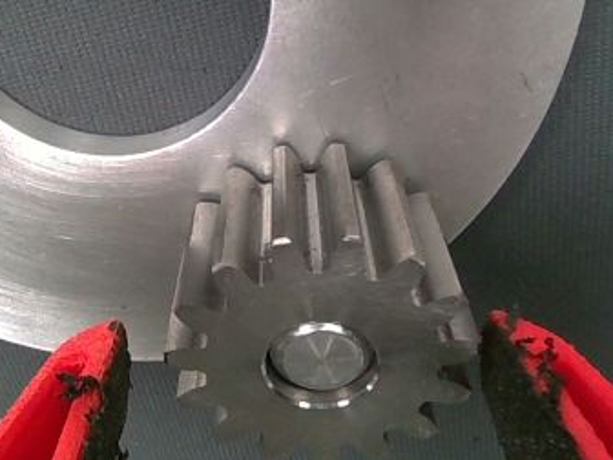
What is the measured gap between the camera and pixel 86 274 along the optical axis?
12.1 cm

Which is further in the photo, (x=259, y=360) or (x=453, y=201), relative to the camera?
(x=453, y=201)

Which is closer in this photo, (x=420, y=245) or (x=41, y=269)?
(x=420, y=245)

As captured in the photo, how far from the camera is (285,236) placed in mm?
86

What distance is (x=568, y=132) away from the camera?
0.384 feet

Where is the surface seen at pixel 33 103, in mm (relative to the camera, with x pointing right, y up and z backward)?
(-44, 20, -108)

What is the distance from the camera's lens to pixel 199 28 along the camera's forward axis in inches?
4.05

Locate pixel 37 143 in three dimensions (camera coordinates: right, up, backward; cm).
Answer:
(-4.3, 1.4, -10.7)

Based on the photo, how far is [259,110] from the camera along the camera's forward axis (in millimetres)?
105

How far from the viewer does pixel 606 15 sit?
10.6 cm

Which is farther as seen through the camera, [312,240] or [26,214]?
[26,214]

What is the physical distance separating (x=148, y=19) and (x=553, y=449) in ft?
0.253

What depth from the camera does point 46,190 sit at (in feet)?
0.366

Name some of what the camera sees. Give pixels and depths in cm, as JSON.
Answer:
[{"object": "smaller gear", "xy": [316, 305], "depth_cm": 8.9}]

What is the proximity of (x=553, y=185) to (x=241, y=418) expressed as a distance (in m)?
0.065

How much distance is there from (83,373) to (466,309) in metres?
0.048

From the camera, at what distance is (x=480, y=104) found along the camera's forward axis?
0.347 feet

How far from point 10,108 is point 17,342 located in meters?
0.047
